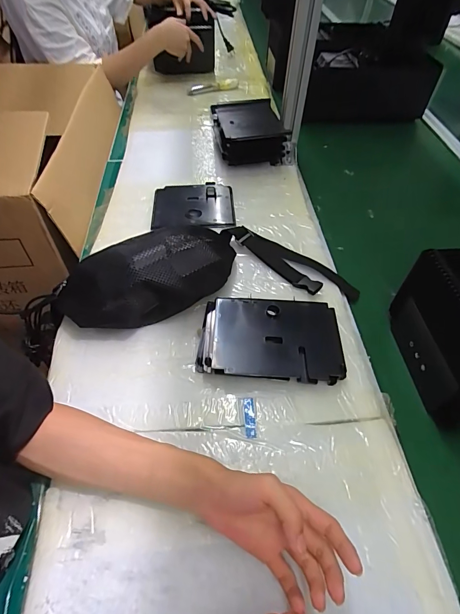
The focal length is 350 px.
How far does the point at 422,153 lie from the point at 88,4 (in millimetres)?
1045

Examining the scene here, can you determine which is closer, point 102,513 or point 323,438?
point 102,513

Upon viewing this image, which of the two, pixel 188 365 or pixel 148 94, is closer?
pixel 188 365

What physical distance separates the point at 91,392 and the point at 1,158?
0.406 meters

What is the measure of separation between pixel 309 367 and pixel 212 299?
6.71 inches

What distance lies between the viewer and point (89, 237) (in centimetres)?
64.7

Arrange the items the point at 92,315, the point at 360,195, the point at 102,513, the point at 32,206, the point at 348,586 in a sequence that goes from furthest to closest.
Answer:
the point at 360,195, the point at 32,206, the point at 92,315, the point at 102,513, the point at 348,586

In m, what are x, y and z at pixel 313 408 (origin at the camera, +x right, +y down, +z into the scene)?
(0.102, 0.126, 0.436)

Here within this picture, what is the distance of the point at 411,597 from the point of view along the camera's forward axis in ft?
1.048

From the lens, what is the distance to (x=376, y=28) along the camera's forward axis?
111.0 centimetres

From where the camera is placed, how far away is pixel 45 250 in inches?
24.27

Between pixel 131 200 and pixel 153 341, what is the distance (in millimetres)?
353

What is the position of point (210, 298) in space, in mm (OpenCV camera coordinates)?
(-29, -12, 525)

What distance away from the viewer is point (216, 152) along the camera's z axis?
2.626ft

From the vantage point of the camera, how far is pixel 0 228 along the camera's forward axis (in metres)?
0.576

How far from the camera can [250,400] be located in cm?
44.1

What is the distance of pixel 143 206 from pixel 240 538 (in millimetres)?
590

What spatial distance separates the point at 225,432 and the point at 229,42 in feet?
4.634

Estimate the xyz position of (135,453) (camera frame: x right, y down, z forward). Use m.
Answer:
(-0.095, 0.148, 0.357)

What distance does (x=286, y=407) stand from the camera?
43.6cm

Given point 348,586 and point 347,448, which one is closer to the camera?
point 348,586

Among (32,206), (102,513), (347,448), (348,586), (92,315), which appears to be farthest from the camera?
(32,206)

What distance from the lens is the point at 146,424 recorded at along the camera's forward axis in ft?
1.394
